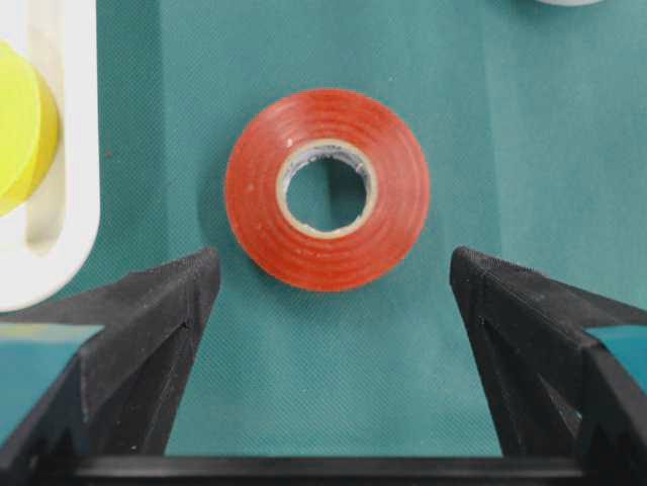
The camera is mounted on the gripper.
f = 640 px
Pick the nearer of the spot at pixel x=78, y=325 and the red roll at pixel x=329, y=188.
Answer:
The spot at pixel x=78, y=325 sits closer.
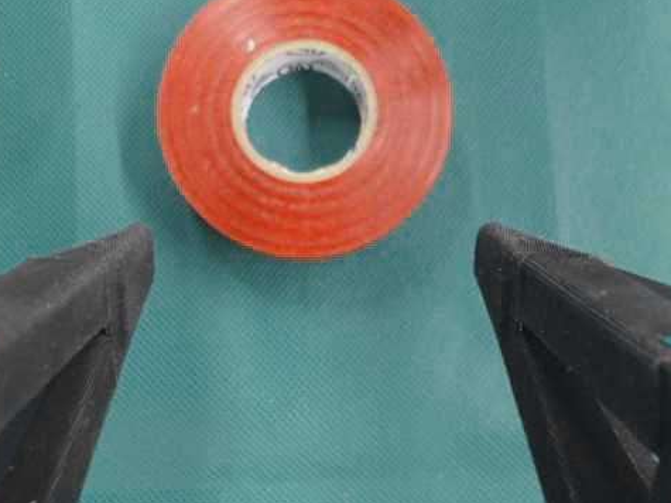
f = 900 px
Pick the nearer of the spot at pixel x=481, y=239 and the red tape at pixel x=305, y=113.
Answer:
The spot at pixel x=481, y=239 sits closer.
